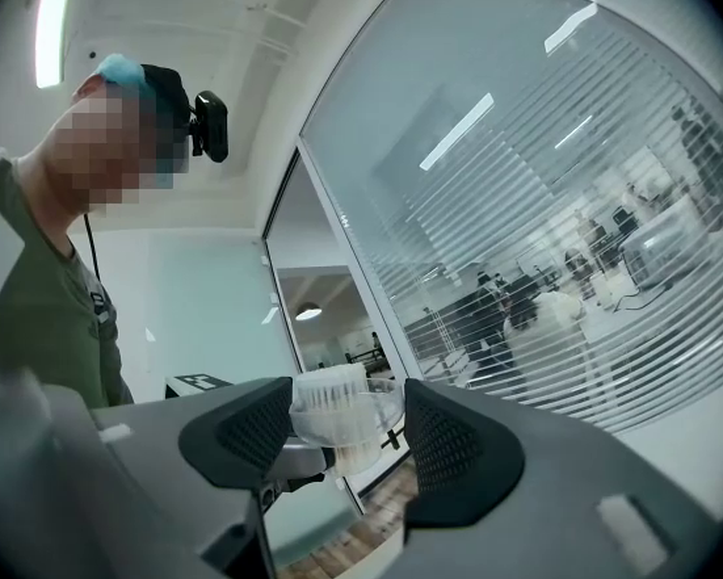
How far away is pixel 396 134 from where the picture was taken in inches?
20.09

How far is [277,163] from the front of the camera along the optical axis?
1132 mm

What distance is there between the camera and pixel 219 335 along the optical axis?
1.066m

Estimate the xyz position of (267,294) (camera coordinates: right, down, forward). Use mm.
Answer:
(-698, 41, 1376)

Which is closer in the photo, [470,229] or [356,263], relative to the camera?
[470,229]

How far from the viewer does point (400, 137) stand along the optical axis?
504mm

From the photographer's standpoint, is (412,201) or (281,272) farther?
(281,272)

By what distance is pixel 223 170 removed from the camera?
5.564 feet

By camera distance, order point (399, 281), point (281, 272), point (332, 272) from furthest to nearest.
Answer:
point (332, 272), point (281, 272), point (399, 281)

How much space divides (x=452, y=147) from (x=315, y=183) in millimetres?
635

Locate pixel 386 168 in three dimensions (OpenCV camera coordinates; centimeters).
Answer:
(8.1, -37.9, 56.3)

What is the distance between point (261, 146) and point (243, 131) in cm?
47.2

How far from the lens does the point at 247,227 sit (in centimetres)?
152.7

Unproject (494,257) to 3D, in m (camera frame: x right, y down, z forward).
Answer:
(0.295, -0.068, 0.394)

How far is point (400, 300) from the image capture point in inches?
23.52

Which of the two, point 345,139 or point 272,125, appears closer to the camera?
point 345,139

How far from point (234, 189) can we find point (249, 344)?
1.615 metres

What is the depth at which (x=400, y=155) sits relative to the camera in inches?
20.37

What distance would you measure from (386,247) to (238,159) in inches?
87.31

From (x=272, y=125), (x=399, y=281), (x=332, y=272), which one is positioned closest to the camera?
(x=399, y=281)

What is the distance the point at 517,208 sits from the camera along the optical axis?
33.9cm

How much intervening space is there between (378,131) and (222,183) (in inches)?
76.75

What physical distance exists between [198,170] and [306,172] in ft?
4.867
